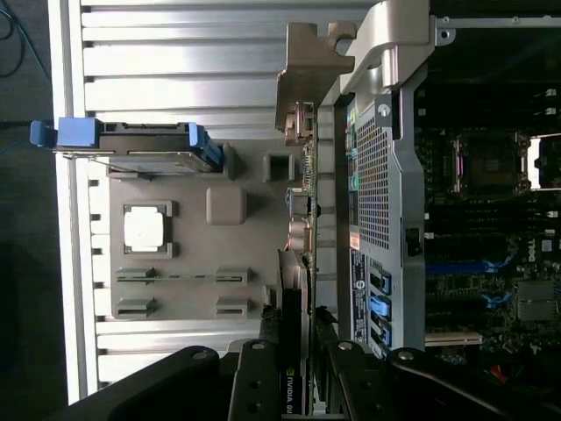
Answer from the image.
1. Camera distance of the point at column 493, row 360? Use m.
It's roughly 0.384 metres from the lens.
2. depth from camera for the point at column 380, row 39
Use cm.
The depth is 24.0 centimetres.
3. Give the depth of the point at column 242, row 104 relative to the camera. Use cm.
40.2 centimetres from the camera.
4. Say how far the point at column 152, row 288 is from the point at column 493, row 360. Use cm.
Approximately 39.6 centimetres.
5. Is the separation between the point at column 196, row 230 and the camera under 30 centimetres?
No.
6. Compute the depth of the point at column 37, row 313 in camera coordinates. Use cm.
Around 127.3 centimetres.
